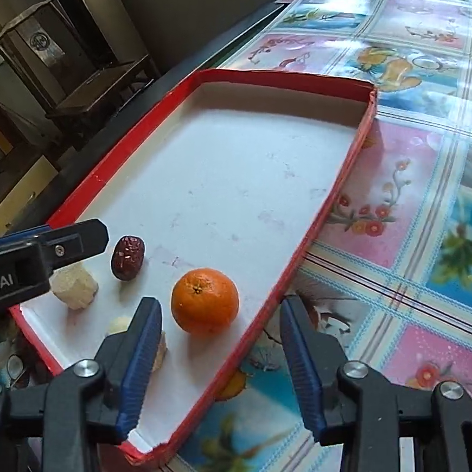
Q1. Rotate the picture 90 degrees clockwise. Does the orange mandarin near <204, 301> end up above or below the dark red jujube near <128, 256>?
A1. below

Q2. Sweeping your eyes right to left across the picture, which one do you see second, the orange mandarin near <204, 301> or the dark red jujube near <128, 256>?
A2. the dark red jujube

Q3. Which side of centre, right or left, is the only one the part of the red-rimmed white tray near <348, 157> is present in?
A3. right

